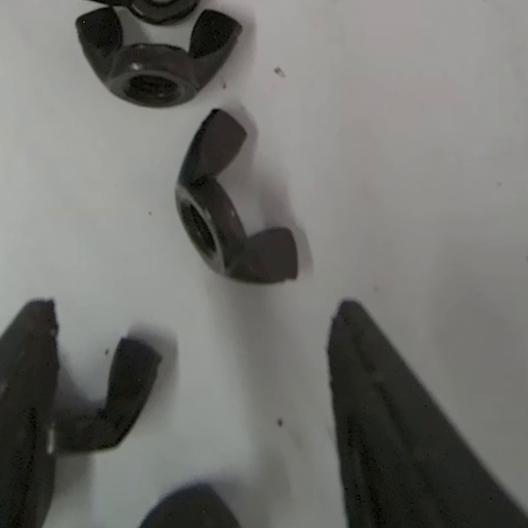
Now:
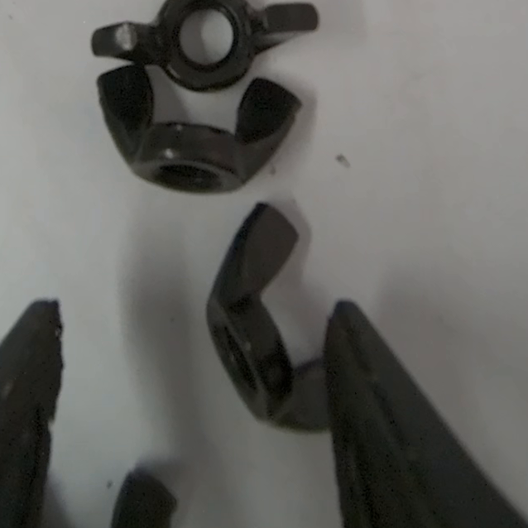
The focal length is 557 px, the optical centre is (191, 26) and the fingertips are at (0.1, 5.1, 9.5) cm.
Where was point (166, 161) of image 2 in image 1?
[133, 73]
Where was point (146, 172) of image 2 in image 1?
[119, 87]
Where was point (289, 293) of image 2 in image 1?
[240, 174]
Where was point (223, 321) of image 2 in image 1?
[188, 200]
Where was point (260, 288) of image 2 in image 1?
[217, 171]
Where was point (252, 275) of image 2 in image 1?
[210, 162]
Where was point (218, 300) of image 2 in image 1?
[183, 183]
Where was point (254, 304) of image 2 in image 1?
[211, 182]
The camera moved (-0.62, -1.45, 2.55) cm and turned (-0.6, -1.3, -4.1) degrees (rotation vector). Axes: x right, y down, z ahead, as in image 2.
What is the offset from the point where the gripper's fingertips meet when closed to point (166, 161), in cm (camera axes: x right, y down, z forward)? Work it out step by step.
Match in image 1: (133, 73)
Lens distortion: small
With the camera's turn undone = (133, 73) rotated by (0.6, 1.3, 4.1) degrees = (143, 63)
Parallax in y = 63 - 161 = -98 px
Pixels from centre = 63 - 26 = 37 px
Depth = (focal length × move down - pixels from centre × move ahead) / parallax = (557 × (-1.45) - 37 × 2.55) / (-98) = (-807.65 - 94.35) / (-98) = -902 / (-98) = 9.2 cm
Right of the camera = (x - centre x) × depth / focal length = (166 - 191) × 9.2 / 557 = -0.4 cm
Down from the camera = (y - centre y) × depth / focal length = (161 - 26) × 9.2 / 557 = 2.2 cm
Offset = (right, down, depth) - fingertips = (-0.4, 2.2, 9.2) - (0.1, 5.1, 9.5) = (-0.5, -2.9, -0.3) cm
Between the fingers? no
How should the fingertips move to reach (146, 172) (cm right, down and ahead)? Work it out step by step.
Match in image 1: (119, 87)
Lens distortion: small
With the camera's turn undone = (119, 87) rotated by (0.6, 1.3, 4.1) degrees = (128, 76)
Parallax in y = 76 - 172 = -96 px
Pixels from centre = 76 - 26 = 50 px
Depth = (focal length × move down - pixels from centre × move ahead) / parallax = (557 × (-1.45) - 50 × 2.55) / (-96) = (-807.65 - 127.5) / (-96) = -935.15 / (-96) = 9.7 cm
Right of the camera ≈ -0.8 cm
Down from the camera ≈ 2.4 cm
Offset = (right, down, depth) - fingertips = (-0.8, 2.4, 9.7) - (0.1, 5.1, 9.5) = (-0.9, -2.7, 0.2) cm
Between the fingers? no
